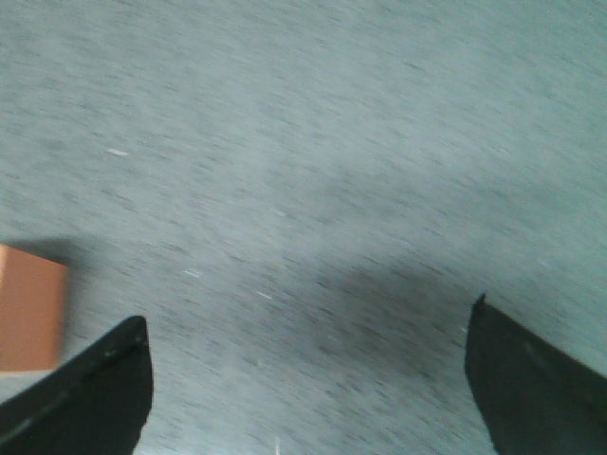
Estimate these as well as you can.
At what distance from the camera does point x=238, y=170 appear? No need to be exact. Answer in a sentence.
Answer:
I'd estimate 294 mm.
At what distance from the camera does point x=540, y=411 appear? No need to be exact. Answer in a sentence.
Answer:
I'd estimate 84 mm.
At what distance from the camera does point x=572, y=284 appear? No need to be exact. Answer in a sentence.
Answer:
I'd estimate 275 mm.
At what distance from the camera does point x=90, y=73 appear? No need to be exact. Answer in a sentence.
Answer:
I'd estimate 314 mm.
